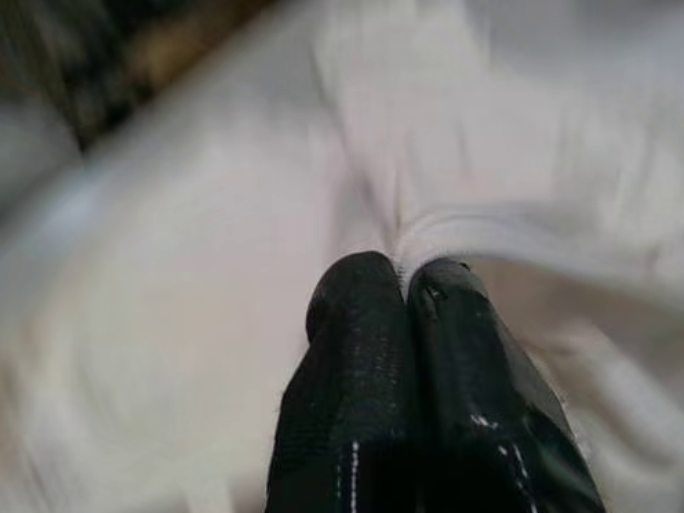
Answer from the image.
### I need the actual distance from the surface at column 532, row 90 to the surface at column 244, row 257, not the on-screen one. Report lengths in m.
around 0.248 m

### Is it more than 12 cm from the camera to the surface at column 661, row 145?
yes

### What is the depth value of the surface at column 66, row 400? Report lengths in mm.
around 227 mm

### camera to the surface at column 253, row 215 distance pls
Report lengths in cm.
around 26.2 cm

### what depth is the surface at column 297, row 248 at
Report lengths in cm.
around 24.5 cm

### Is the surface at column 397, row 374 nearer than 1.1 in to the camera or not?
no

